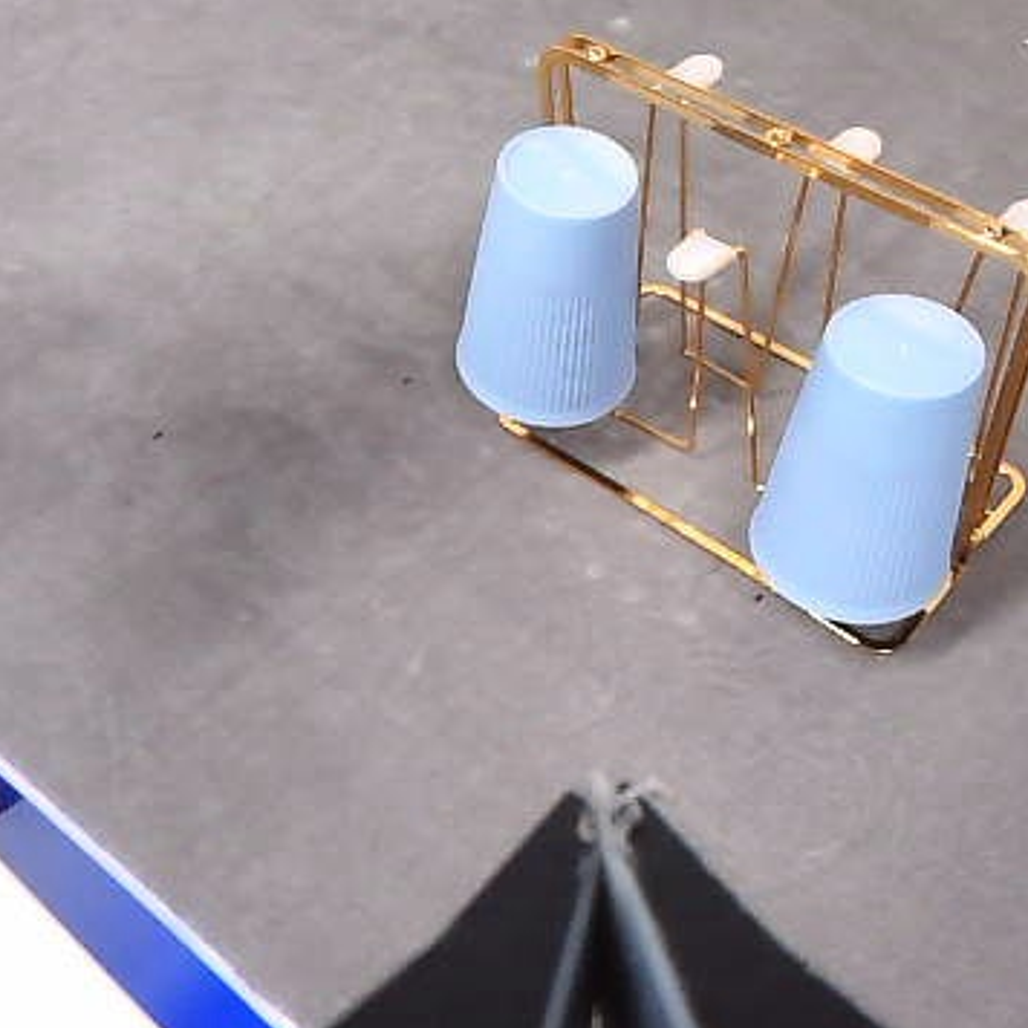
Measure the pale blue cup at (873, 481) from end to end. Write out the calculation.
True span ≈ 12.5 cm
Edge pixels: (823, 617), (941, 303)
Apparent span = √((941 - 823)² + (617 - 303)²) = 335 px
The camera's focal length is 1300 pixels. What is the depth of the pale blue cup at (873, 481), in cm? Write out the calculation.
Distance = focal length · true span / apparent span = 1300 · 12.5 / 335 = 48.5 cm
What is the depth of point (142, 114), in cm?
77.0
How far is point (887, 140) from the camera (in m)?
0.76
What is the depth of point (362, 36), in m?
0.82
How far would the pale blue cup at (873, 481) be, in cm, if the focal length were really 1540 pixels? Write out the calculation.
Distance = focal length · true span / apparent span = 1540 · 12.5 / 335 = 57.5 cm
